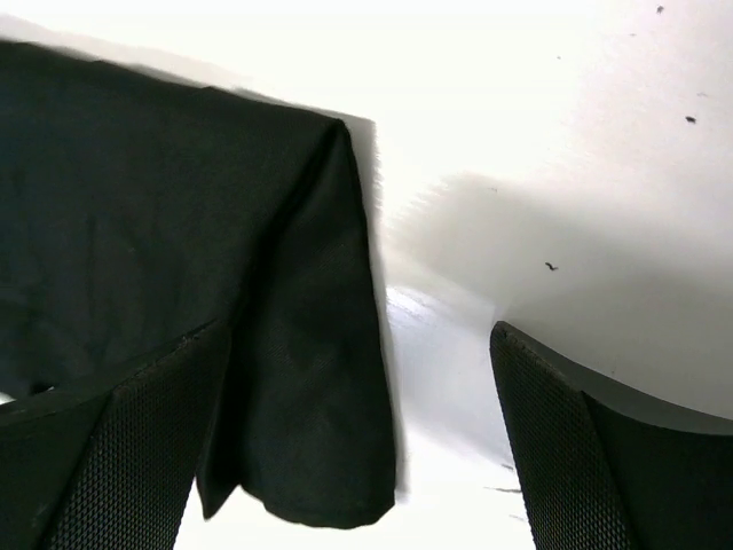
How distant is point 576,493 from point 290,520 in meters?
0.154

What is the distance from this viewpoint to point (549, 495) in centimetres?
9.8

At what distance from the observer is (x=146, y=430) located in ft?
0.312

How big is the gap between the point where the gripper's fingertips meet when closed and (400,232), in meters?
0.035

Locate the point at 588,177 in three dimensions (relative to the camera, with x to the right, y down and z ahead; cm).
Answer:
(5.8, -2.6, 12.2)

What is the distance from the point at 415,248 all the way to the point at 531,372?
6.0cm

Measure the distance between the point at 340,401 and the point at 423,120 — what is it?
10.9 centimetres

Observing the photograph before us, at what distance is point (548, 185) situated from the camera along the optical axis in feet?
0.417

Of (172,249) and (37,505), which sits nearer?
(37,505)

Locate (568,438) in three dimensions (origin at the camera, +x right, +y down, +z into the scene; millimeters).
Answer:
(37, 32, 87)

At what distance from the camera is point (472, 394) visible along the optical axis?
0.529ft

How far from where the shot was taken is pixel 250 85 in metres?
0.157

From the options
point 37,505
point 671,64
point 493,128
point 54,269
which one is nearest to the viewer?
point 37,505

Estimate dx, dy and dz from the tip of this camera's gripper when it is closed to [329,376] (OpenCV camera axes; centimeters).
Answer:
(-1.3, 2.2, 2.7)

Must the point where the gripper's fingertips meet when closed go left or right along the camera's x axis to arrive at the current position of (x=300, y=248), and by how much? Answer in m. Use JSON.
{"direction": "left", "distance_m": 0.021}

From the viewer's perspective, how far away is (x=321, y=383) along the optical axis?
17.7cm

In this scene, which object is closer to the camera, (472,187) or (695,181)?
(695,181)

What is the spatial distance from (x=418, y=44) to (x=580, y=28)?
0.141 feet

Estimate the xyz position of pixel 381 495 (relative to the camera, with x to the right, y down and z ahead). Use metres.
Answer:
(0.002, 0.093, 0.186)

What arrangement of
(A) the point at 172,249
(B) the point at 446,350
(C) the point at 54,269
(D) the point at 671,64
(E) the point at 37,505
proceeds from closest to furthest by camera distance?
1. (E) the point at 37,505
2. (D) the point at 671,64
3. (B) the point at 446,350
4. (A) the point at 172,249
5. (C) the point at 54,269

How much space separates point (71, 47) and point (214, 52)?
0.078 m

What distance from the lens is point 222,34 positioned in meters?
0.155

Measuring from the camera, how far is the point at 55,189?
205 millimetres

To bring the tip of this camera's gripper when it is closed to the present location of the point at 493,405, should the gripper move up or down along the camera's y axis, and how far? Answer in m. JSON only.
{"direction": "down", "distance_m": 0.028}

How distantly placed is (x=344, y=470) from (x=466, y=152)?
13.4 cm

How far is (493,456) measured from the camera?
167 mm
